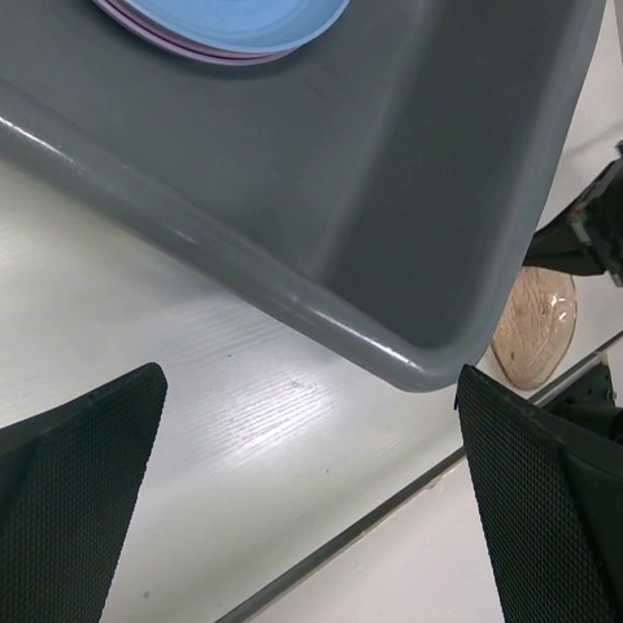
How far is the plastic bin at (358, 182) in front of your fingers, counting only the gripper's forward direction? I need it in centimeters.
23.4 centimeters
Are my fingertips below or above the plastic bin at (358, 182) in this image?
below
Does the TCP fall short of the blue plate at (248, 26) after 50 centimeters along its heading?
no
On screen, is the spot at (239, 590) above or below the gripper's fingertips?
below
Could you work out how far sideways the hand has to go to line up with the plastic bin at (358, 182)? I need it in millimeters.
26 millimeters to the right
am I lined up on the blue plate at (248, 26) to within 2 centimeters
no
